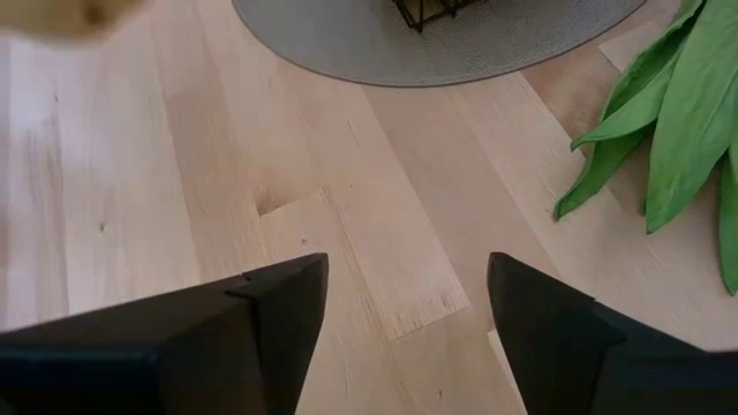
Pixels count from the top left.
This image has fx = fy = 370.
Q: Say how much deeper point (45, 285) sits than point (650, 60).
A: Roughly 4.4 centimetres farther from the camera.
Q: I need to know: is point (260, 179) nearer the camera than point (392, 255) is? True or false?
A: false
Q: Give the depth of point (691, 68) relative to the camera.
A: Roughly 17.6 centimetres from the viewpoint.
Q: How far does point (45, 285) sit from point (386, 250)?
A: I'd say 22.8 centimetres.
